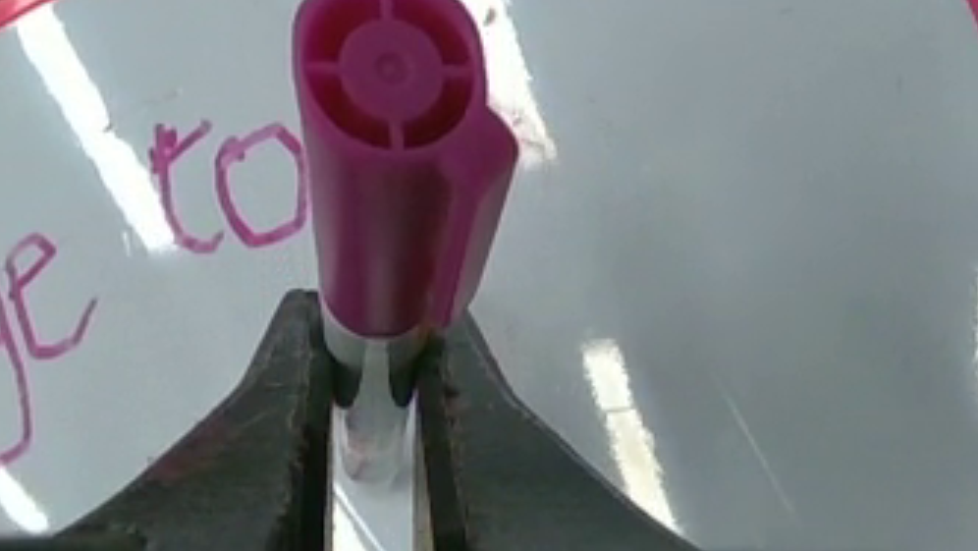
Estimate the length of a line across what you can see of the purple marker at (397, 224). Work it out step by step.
Real size ≈ 1.3 cm
Endpoints: (316, 234), (500, 212)
Size in the image = sqrt((500 - 316)^2 + (234 - 212)^2) = 185 px
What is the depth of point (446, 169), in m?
0.073
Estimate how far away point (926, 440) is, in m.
0.179
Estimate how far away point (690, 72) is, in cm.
19.0
